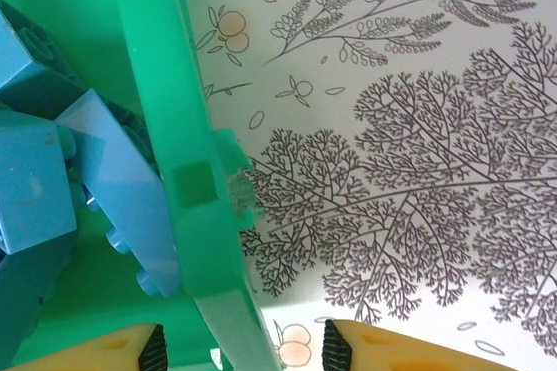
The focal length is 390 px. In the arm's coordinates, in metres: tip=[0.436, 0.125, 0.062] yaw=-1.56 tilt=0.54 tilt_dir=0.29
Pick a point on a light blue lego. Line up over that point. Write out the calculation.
Light blue lego: at (122, 183)
Where the gripper would land: (244, 339)
Error right in the picture ≈ -0.034 m
Error up in the picture ≈ 0.039 m
Picture right, in the arm's axes = (cos(yaw), sin(yaw)) = (cos(-1.56), sin(-1.56)) = (0.011, -1.000)
Picture up, in the arm's axes = (-sin(yaw), cos(yaw)) = (1.000, 0.011)
Move = error right * picture right + error up * picture up = -0.034 * (0.011, -1.000) + 0.039 * (1.000, 0.011) = (0.039, 0.034) m
Goal = tip + move = (0.436, 0.125) + (0.039, 0.034) = (0.475, 0.159) m
Length of the move = sqrt(0.039^2 + 0.034^2) = 0.052 m
Lined up before moving (within 0.02 m)? 0.052 >= 0.02, so no
